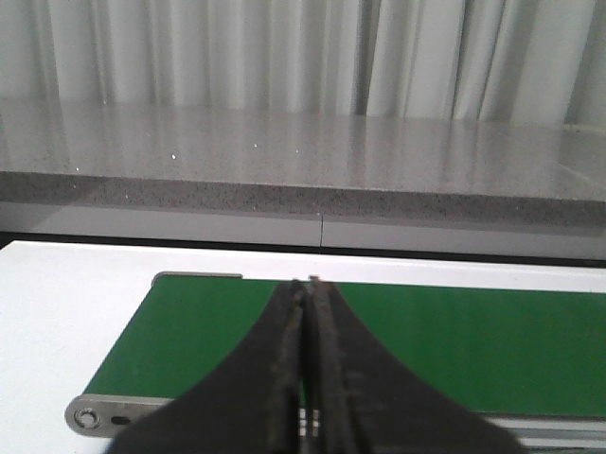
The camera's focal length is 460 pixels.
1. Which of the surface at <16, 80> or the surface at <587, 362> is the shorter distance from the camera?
Of the surface at <587, 362> and the surface at <16, 80>, the one nearer the lens is the surface at <587, 362>.
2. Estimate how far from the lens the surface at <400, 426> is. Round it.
Along the camera's viewing axis, the surface at <400, 426> is 6 cm out.
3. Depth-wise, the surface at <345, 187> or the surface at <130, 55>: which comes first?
Of the two, the surface at <345, 187> and the surface at <130, 55>, the one nearest the camera is the surface at <345, 187>.
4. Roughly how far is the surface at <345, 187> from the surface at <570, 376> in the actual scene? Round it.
In the real scene, the surface at <345, 187> and the surface at <570, 376> are separated by 34 cm, point to point.
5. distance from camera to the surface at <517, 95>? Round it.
The surface at <517, 95> sits 107 cm from the camera.
